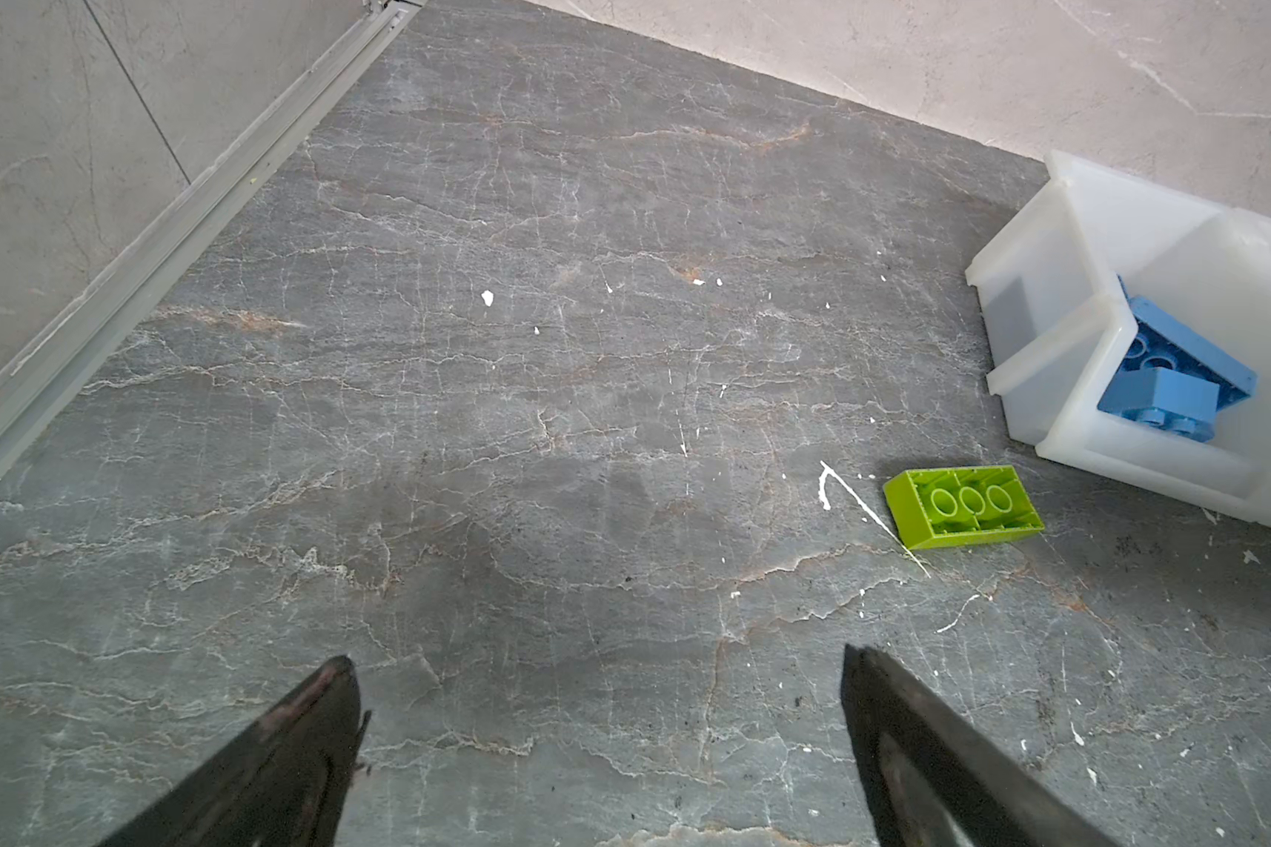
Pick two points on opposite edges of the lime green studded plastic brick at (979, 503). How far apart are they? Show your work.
True span ≈ 7.1 cm
Edges: (892, 511), (1028, 500)
Span in pixels = √((1028 − 892)² + (511 − 500)²) = 136 px
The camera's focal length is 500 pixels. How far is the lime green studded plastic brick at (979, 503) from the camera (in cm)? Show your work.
Depth = focal length × true span / span in pixels = 500 × 7.1 / 136 = 26.1 cm
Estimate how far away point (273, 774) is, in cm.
7.9
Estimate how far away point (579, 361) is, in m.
0.27
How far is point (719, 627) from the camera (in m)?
0.21
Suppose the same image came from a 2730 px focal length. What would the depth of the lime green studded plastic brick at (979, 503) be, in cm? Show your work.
Depth = focal length × true span / span in pixels = 2730 × 7.1 / 136 = 142.5 cm
